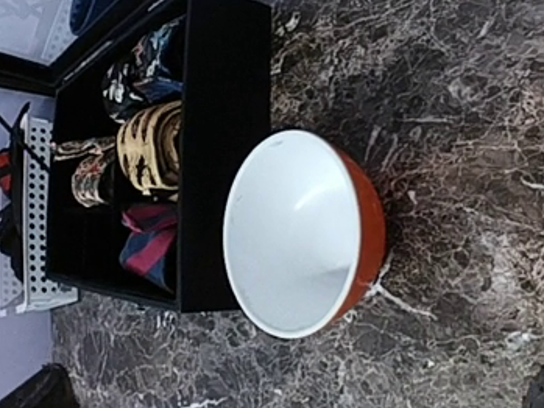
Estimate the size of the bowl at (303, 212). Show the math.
Real size ≈ 11.2 cm
Edge pixels: (303, 131), (303, 335)
Size in pixels = 335 - 131 = 204 px
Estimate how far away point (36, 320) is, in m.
0.813
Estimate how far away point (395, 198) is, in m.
0.310
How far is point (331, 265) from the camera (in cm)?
32.5
